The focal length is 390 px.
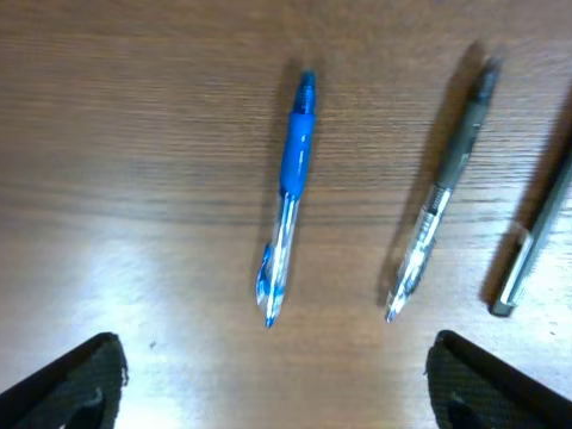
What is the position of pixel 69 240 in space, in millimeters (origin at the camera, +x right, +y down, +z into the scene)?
(-118, 14, 208)

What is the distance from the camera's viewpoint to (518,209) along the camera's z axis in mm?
192

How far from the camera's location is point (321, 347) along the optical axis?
0.806 ft

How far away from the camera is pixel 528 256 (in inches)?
7.91

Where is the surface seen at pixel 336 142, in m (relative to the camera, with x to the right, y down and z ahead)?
(0.023, -0.033, 0.177)

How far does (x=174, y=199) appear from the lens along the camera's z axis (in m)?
0.19

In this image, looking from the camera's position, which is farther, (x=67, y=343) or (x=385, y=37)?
(x=67, y=343)

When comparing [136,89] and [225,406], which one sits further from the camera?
[225,406]

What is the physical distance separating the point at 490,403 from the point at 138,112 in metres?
0.17

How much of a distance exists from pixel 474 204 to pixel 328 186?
73 millimetres

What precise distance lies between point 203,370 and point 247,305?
0.224 feet

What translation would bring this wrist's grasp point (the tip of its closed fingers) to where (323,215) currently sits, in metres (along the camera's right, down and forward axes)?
(0.021, -0.034, 0.101)

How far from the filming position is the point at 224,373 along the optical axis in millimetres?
261

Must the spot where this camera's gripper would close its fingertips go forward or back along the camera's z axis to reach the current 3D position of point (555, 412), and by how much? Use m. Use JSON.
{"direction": "back", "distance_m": 0.038}

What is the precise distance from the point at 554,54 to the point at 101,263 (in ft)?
0.79

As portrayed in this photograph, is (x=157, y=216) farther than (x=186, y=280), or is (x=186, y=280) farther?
(x=186, y=280)

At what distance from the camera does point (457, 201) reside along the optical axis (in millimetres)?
191

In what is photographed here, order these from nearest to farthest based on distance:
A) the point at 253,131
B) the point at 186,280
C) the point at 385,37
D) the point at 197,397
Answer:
the point at 385,37 < the point at 253,131 < the point at 186,280 < the point at 197,397

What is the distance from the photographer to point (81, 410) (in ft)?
0.25

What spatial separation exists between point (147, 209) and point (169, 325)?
0.273ft

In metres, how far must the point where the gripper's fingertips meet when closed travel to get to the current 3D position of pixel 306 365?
0.17

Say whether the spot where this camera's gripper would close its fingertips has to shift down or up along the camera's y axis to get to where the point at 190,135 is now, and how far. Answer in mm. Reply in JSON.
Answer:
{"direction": "up", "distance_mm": 70}

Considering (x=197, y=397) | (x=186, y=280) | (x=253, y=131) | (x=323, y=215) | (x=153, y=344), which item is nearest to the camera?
(x=253, y=131)

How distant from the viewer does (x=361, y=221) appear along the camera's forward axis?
197 millimetres

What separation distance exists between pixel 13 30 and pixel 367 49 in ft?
0.48

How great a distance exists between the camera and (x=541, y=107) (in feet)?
0.55

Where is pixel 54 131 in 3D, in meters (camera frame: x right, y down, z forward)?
(-0.108, -0.038, 0.178)
